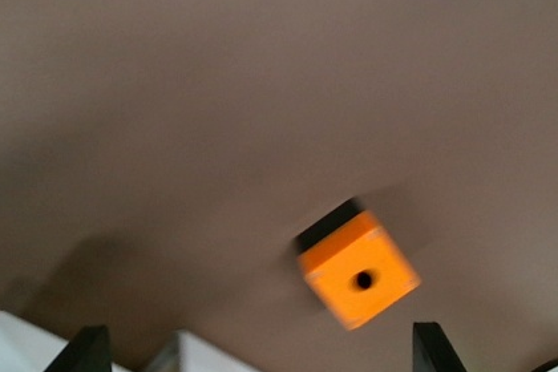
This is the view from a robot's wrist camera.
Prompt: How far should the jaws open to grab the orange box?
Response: 7.8 centimetres

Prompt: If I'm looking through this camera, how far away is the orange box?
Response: 43.6 centimetres

